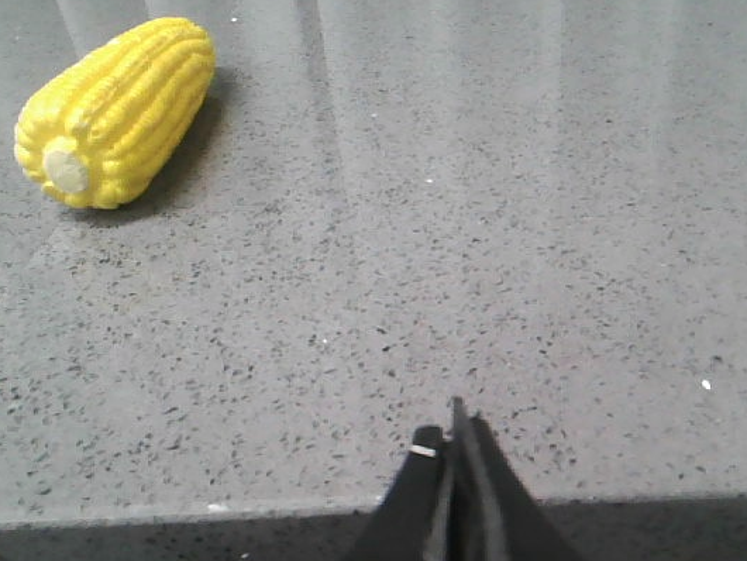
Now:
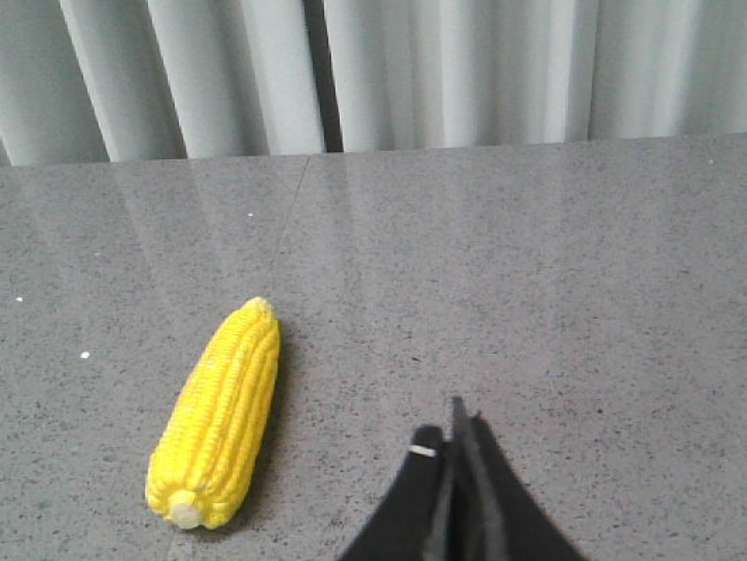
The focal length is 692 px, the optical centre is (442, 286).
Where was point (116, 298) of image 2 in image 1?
[29, 55]
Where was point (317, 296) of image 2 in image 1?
[269, 50]
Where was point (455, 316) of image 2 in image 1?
[434, 60]
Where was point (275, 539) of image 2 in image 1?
[191, 223]
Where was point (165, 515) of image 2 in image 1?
[42, 179]
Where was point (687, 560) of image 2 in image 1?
[725, 227]
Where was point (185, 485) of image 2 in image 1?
[62, 126]
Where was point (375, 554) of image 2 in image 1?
on the gripper
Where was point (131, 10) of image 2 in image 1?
out of view
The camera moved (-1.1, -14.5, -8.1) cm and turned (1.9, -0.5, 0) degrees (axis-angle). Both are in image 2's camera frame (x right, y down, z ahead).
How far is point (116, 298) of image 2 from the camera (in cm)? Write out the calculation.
Same point in image 1: (29, 55)
Lens distortion: small
With the camera's turn undone = (29, 55) rotated by (-1.9, 0.5, 0) degrees = (41, 81)
Disparity in y = 81 - 298 = -217 px
Pixels from centre = 81 - 286 = -205 px
Depth = (focal length * move down - pixels from centre * move ahead) / disparity = (692 * (-14.5) - (-205) * (-8.1)) / (-217) = (-10034 - 1660.5) / (-217) = -11694.5 / (-217) = 53.9 cm
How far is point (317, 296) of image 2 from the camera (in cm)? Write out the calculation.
Same point in image 1: (269, 50)
Lens distortion: small
With the camera's turn undone = (269, 50) rotated by (-1.9, 0.5, 0) degrees = (277, 76)
Disparity in y = 76 - 296 = -220 px
Pixels from centre = 76 - 286 = -210 px
Depth = (focal length * move down - pixels from centre * move ahead) / disparity = (692 * (-14.5) - (-210) * (-8.1)) / (-220) = (-10034 - 1701) / (-220) = -11735 / (-220) = 53.3 cm
